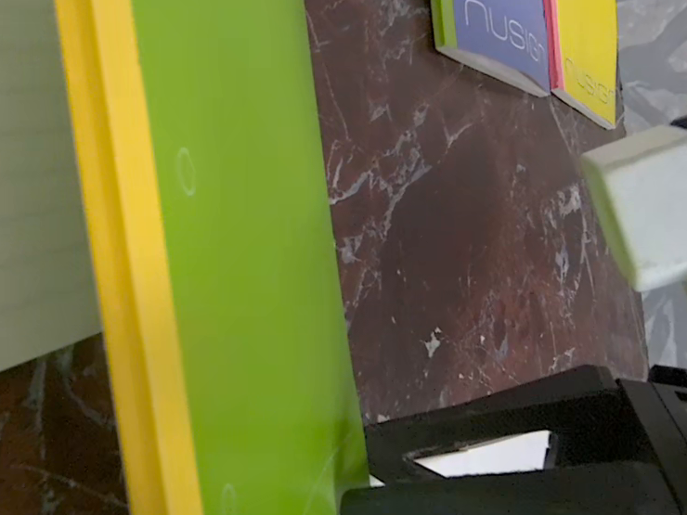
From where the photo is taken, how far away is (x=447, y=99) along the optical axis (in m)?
0.310

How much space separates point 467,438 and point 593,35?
39.0 centimetres

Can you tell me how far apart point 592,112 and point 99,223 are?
0.497m

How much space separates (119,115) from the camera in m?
0.063

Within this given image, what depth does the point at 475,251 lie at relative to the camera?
321mm

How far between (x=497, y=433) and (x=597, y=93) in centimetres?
36.9

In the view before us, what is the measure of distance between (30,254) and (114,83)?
0.073 meters

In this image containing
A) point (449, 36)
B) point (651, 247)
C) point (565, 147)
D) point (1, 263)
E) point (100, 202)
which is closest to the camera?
point (100, 202)

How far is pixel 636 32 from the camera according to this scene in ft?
2.290

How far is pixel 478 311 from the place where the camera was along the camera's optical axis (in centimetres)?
31.7

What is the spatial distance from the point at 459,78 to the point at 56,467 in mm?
260

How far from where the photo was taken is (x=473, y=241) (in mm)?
319

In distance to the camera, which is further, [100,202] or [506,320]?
[506,320]

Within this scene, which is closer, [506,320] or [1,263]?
[1,263]

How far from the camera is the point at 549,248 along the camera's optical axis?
1.363 ft

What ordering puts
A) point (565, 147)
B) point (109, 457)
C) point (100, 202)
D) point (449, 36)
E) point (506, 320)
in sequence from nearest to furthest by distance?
1. point (100, 202)
2. point (109, 457)
3. point (449, 36)
4. point (506, 320)
5. point (565, 147)

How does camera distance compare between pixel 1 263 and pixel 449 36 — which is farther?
pixel 449 36

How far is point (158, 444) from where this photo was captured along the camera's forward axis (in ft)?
0.214

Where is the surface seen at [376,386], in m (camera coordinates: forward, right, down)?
(0.235, 0.010, 0.044)

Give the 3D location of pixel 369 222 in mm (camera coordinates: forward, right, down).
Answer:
(241, 7, -12)

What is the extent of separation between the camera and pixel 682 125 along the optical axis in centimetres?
16.4

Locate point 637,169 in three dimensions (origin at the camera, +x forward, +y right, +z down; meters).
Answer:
(0.153, 0.062, -0.018)

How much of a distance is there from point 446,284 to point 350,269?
0.251ft
